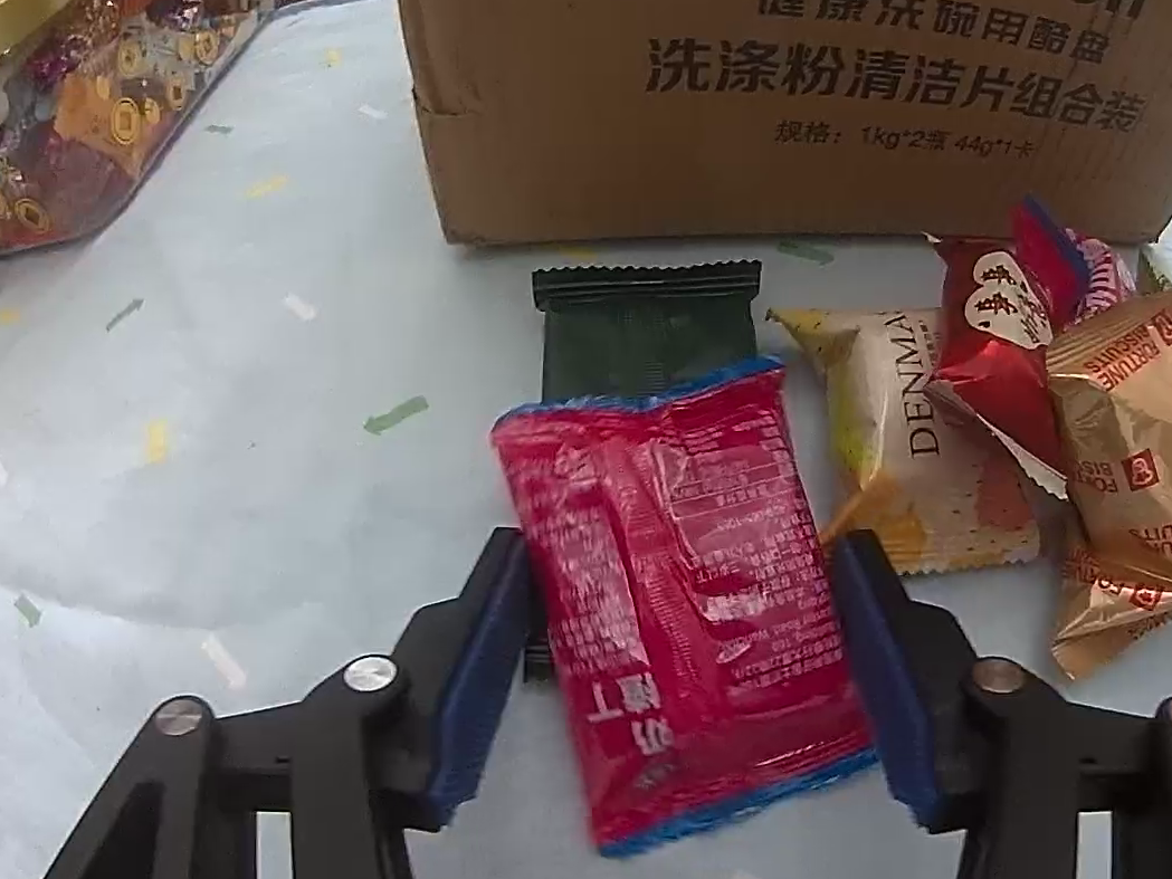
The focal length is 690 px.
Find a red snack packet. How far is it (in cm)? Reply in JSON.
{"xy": [693, 626], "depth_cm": 10.5}
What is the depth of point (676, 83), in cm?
13.8
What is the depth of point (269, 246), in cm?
17.6
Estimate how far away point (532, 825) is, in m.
0.097
